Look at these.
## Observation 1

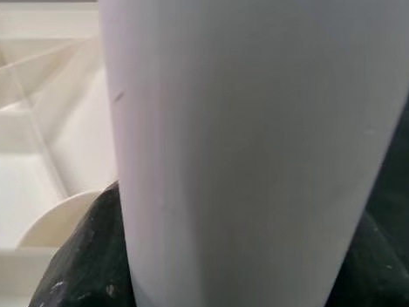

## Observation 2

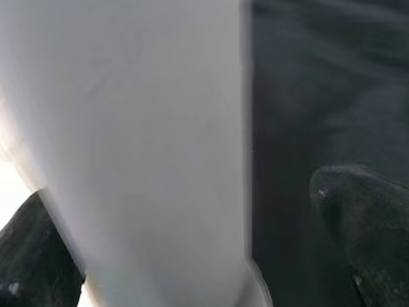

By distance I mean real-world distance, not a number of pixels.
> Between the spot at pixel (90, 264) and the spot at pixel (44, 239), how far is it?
0.011 m.
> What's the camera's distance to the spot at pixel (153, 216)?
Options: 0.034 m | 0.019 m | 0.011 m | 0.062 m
0.062 m
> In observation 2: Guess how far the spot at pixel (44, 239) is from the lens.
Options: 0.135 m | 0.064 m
0.064 m
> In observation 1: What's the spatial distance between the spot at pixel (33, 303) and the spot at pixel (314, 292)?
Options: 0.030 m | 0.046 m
0.046 m
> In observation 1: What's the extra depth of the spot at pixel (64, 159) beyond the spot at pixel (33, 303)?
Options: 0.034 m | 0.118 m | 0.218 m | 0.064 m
0.218 m
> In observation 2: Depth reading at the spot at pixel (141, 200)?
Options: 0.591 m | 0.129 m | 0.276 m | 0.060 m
0.060 m
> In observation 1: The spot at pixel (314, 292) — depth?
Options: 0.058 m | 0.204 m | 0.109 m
0.058 m
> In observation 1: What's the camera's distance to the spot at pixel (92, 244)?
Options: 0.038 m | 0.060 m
0.060 m
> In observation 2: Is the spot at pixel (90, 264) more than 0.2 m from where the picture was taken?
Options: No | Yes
No
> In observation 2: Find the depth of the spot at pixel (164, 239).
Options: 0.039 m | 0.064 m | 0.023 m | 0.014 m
0.064 m
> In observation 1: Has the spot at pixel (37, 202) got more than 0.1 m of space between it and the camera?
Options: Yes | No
Yes
